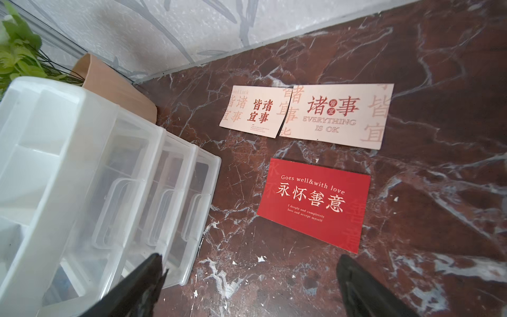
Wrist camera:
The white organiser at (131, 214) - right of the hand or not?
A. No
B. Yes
A

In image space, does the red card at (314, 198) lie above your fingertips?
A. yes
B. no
A

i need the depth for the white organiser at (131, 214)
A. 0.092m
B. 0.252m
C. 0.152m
B

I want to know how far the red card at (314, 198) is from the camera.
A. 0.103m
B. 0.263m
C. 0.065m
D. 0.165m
B

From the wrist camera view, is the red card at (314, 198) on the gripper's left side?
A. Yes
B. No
B

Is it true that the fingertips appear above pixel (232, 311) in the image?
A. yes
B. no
A

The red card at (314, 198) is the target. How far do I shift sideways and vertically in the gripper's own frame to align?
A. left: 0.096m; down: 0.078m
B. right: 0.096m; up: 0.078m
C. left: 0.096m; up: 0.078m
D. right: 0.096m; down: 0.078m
D

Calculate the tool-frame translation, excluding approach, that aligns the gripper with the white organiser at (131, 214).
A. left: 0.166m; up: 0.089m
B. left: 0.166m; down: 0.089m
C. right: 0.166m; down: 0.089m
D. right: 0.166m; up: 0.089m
B

